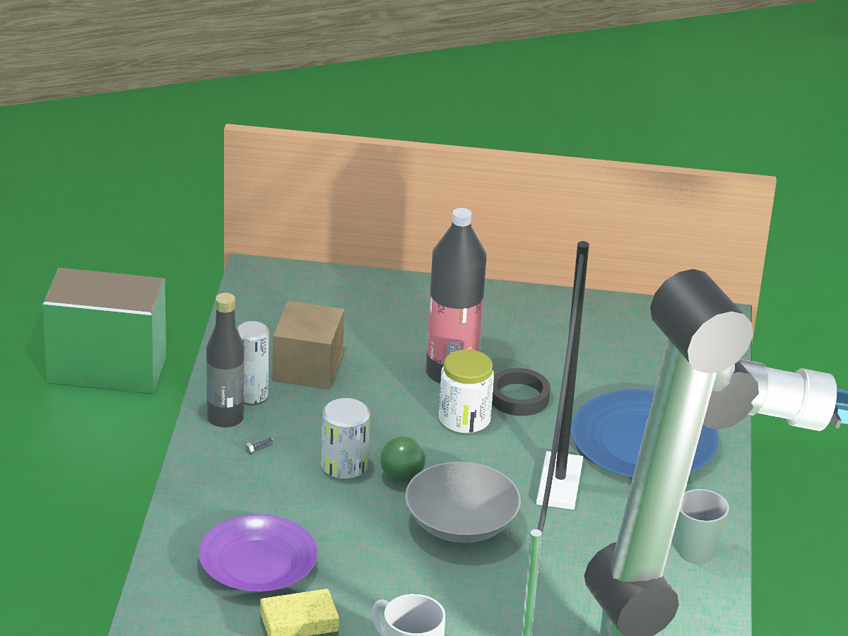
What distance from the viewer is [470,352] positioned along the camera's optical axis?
395.9cm

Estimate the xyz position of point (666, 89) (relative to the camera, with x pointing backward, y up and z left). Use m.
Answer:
(-6.234, 0.579, -0.614)

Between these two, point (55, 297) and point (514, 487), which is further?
point (55, 297)

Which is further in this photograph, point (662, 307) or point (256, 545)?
point (256, 545)

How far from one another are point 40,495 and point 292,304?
95.8 centimetres

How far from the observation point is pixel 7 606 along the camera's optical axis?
452.8 centimetres

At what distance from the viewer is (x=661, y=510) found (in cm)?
330.5

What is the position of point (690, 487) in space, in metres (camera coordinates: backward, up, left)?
(-3.884, -0.267, -0.419)

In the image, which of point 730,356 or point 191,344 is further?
point 191,344

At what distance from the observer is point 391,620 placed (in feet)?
11.496

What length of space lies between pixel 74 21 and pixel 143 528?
2477 mm

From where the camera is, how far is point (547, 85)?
622.4 centimetres

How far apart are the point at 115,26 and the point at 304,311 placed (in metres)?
2.121

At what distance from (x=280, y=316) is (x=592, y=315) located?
566 millimetres

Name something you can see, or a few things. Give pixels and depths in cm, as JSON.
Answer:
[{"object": "bolt", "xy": [257, 445], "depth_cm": 390.3}, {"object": "bowl", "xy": [462, 501], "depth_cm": 382.0}]

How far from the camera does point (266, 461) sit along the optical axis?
3.888 m

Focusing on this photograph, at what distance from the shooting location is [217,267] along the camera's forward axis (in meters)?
5.477

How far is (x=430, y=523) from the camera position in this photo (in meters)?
3.771
